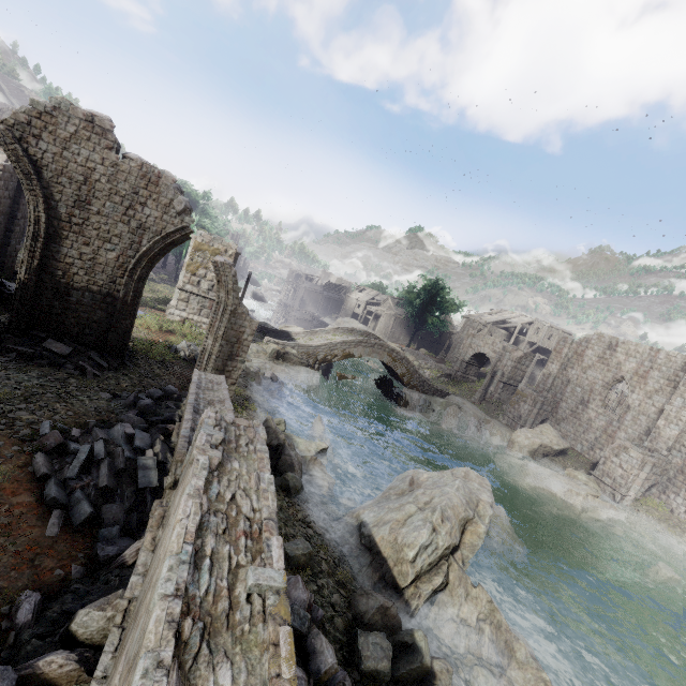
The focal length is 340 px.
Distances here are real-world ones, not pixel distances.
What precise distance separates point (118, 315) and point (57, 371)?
2554mm

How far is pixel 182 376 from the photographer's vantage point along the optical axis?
48.3ft

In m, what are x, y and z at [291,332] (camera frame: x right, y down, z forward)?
(-4.77, -0.94, 31.50)

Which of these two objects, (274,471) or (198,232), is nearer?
(274,471)

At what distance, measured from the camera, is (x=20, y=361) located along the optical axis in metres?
10.1

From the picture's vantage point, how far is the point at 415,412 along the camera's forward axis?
3081cm

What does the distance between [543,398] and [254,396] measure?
2558 centimetres

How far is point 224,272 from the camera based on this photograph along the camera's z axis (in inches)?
509

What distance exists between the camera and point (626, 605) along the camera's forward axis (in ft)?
46.8

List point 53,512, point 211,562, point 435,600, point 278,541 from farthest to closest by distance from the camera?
1. point 435,600
2. point 53,512
3. point 278,541
4. point 211,562

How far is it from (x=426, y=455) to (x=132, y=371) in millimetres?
18146

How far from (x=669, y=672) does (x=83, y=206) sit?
24808mm

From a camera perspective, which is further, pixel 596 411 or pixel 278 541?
pixel 596 411

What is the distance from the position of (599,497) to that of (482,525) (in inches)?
668

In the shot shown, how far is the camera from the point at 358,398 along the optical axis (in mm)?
29734

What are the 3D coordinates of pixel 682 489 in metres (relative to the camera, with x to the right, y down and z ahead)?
(21.53, 9.28, 21.77)

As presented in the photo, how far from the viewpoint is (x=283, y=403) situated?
20.1m

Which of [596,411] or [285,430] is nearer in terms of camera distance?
[285,430]

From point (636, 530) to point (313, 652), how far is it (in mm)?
23443

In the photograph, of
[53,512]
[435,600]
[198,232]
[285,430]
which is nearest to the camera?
[53,512]

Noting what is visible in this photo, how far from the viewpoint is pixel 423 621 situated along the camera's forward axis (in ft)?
28.8

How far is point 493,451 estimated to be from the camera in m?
25.8

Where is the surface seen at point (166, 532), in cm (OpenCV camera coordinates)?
(-176, 188, 342)
